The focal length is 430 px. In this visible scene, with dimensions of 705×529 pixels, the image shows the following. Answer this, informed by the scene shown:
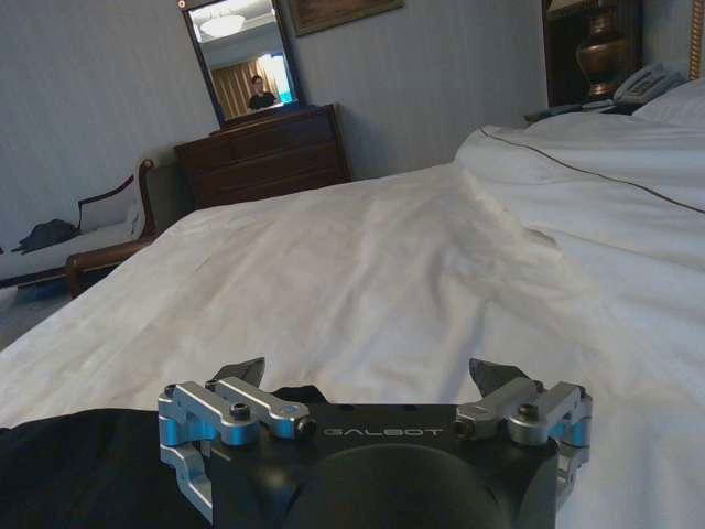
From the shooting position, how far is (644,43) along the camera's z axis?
201.6 cm

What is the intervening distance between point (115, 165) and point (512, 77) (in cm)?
324.4

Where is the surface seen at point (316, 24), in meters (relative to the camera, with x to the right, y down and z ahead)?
(-0.220, -1.762, 3.118)

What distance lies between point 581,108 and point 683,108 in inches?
31.40

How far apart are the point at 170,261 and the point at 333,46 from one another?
8.692 feet

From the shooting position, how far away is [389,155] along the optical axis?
11.316ft

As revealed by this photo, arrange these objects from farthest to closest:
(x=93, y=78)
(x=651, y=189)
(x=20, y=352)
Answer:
(x=93, y=78) > (x=20, y=352) > (x=651, y=189)

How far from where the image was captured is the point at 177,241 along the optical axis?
1296mm

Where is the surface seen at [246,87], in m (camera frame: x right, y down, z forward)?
(-0.768, -1.367, 3.275)

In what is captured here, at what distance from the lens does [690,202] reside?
0.520 metres

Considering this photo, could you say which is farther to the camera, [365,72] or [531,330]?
[365,72]

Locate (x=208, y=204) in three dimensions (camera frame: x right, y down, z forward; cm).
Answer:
(-101.3, -45.8, 315.8)

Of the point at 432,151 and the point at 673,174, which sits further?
the point at 432,151

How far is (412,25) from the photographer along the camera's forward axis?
310.1 centimetres

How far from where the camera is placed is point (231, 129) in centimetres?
301.9

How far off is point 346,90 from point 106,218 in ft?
7.429

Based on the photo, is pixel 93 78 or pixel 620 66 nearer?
pixel 620 66

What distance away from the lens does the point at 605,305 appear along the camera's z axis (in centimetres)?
49.0

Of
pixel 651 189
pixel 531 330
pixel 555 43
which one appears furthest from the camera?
pixel 555 43

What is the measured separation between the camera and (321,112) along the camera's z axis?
2.887 metres

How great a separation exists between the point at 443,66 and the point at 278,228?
2.641 metres

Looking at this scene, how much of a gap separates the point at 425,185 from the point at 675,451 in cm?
104.9

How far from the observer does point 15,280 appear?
3.196 m
